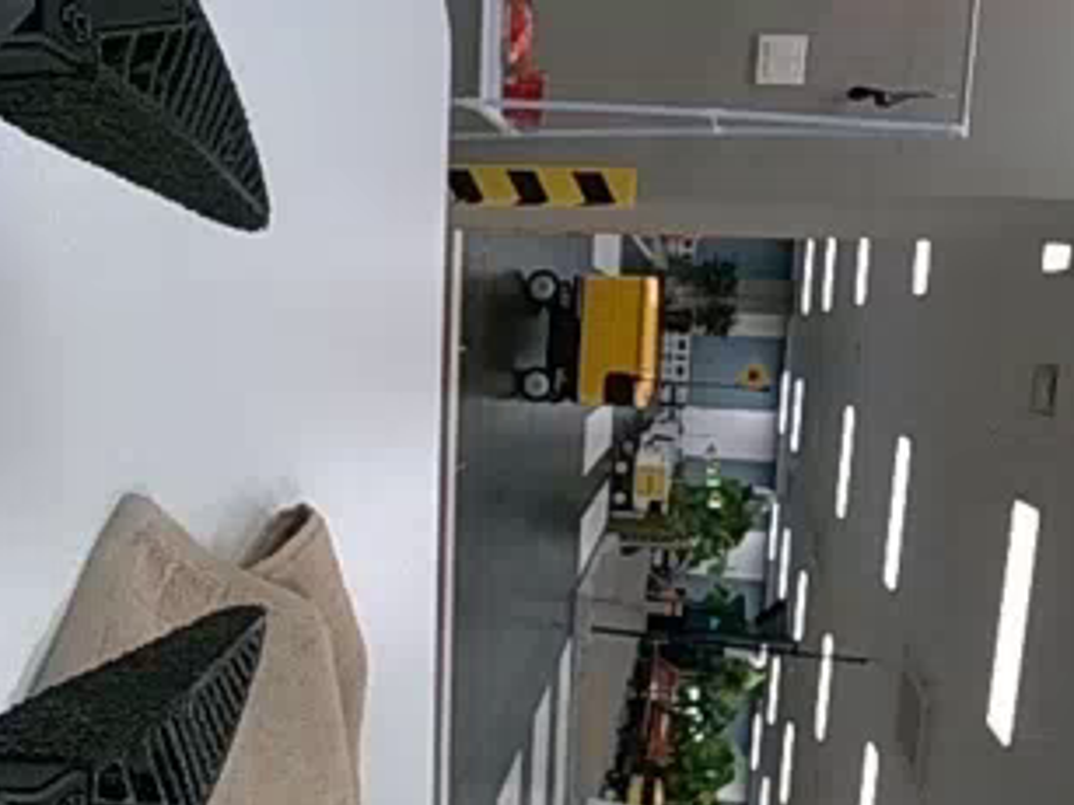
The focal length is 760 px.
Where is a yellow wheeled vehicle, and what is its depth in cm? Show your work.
Pixel: (599, 372)
Opposite edges: (586, 404), (593, 278)
Span in the image = √((593 − 586)² + (404 − 278)²) = 126 px
Real span ≈ 69.5 cm
Distance = focal length × real span ÷ span in the image = 760 × 69.5 ÷ 126 = 419.2 cm
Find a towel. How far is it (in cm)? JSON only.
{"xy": [155, 582], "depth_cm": 29.5}
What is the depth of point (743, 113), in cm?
184.0
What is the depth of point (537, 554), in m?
5.163
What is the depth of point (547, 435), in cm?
526.7
